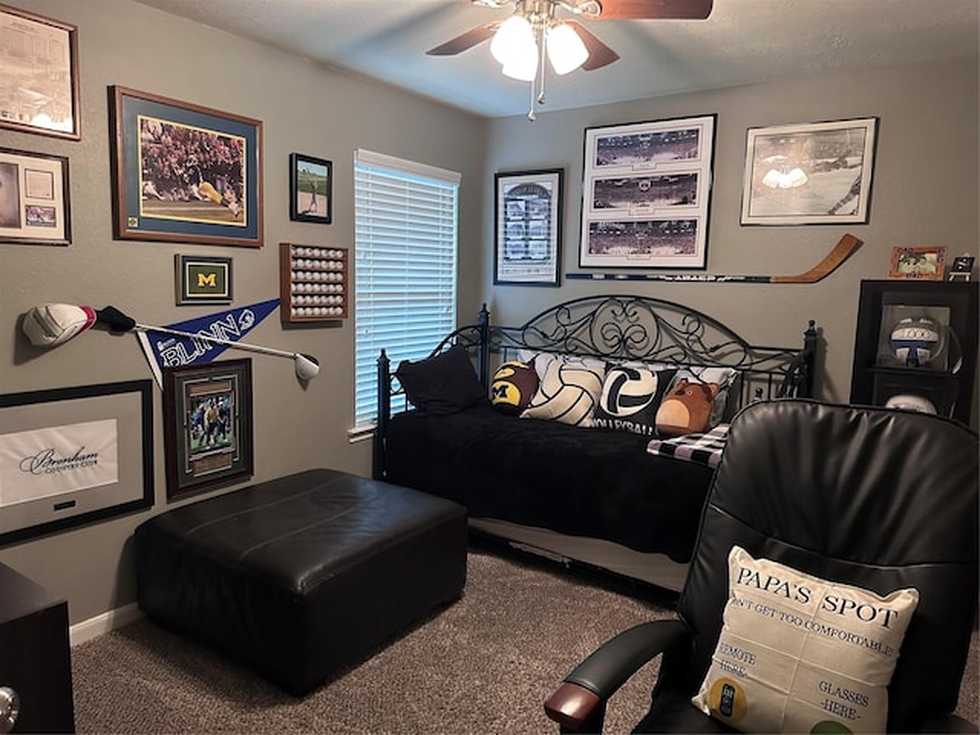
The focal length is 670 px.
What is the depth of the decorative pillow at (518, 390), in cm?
370.3
